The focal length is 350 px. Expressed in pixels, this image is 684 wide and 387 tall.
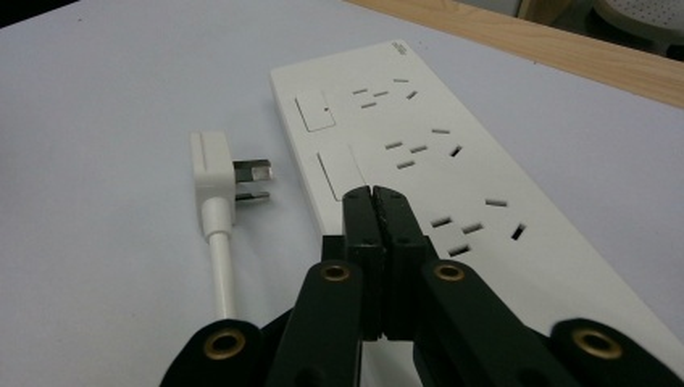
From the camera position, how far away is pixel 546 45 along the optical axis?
0.916 ft

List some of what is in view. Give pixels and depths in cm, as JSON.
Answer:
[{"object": "white power strip", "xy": [450, 152], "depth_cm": 15.1}]

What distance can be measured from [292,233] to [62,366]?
0.325ft

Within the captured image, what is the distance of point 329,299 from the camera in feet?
0.21

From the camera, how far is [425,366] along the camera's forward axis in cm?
7.0

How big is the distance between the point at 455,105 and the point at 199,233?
0.14m

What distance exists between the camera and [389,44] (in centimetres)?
21.1

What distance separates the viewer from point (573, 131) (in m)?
0.19

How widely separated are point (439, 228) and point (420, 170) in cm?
2.9

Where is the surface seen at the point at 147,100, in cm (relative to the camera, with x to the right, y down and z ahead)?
(-13.2, -6.3, 23.7)

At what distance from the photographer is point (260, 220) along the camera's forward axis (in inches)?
6.56

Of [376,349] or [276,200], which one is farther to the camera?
[276,200]

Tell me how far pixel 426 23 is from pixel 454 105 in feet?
0.61

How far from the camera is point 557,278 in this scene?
0.11 m

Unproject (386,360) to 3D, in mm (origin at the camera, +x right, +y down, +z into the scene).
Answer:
(12, 43, 90)

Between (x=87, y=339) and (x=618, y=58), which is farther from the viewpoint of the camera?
(x=618, y=58)

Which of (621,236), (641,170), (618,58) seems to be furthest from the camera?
(618,58)

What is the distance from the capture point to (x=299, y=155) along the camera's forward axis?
0.515 ft
